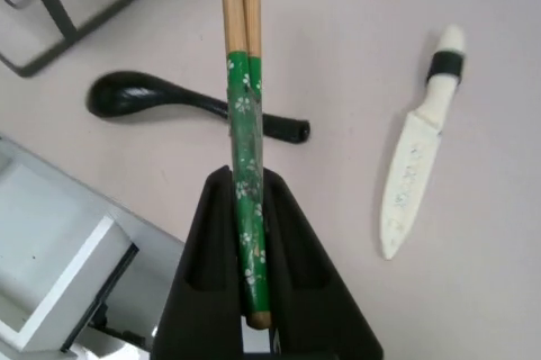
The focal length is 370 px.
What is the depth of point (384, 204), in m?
0.249
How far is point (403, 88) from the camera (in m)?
0.293
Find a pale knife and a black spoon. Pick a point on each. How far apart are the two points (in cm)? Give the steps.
Pale knife: pixel (418, 142), depth: about 26.3 cm
Black spoon: pixel (126, 91), depth: about 25.8 cm
Offset across the image: about 21.2 cm
Depth offset = 26.3 - 25.8 = 0.5 cm
Total distance = sqrt(offset across the image^2 + depth offset^2) = sqrt(21.2^2 + 0.5^2) = 21.2 cm
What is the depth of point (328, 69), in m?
0.298
